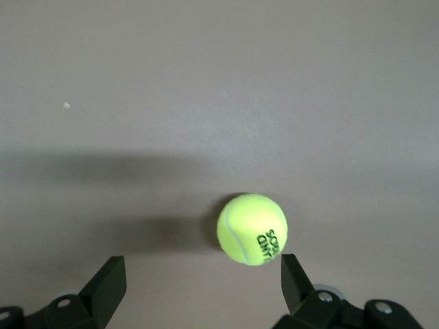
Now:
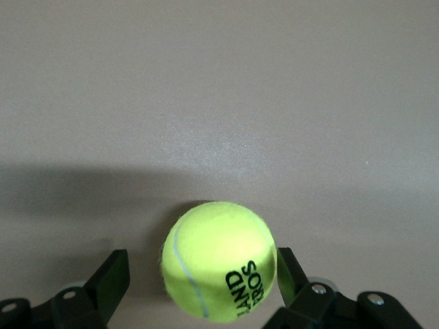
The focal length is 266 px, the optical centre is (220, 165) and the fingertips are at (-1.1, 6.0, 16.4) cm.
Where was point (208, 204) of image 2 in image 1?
[243, 196]
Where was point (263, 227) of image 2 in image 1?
[278, 209]
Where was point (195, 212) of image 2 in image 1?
[236, 201]
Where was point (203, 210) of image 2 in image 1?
[241, 200]
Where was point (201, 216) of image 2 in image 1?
[240, 203]
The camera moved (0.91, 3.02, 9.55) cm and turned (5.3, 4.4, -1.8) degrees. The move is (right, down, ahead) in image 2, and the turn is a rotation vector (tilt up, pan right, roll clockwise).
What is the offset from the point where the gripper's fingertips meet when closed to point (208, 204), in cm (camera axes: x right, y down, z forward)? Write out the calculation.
Same point in image 1: (243, 196)
Lens distortion: small, but the point shifts too little to triangulate reliably
Depth ≈ 15.9 cm
Right of the camera = (x - centre x) × depth / focal length = (208 - 220) × 15.9 / 266 = -0.7 cm
Down from the camera = (y - centre y) × depth / focal length = (204 - 165) × 15.9 / 266 = 2.3 cm
From the fingertips = (right, down, depth) - fingertips = (-0.7, 2.3, 15.9) - (-1.1, 6.0, 16.4) = (0.4, -3.7, -0.5) cm
Would closing now pinch that exact spot? no
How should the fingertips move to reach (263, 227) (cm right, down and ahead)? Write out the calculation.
Same point in image 1: (278, 209)
Lens distortion: small
Without the rotation = (278, 209) rotated by (-5.3, -4.4, 1.8) degrees = (256, 235)
Disparity in y = 235 - 227 = 8 px, too small to triangulate
Depth ≈ 15.2 cm
Right of the camera = (x - centre x) × depth / focal length = (263 - 220) × 15.2 / 266 = 2.5 cm
Down from the camera = (y - centre y) × depth / focal length = (227 - 165) × 15.2 / 266 = 3.5 cm
From the fingertips = (right, down, depth) - fingertips = (2.5, 3.5, 15.2) - (-1.1, 6.0, 16.4) = (3.6, -2.5, -1.2) cm
Would closing now pinch that exact spot? no
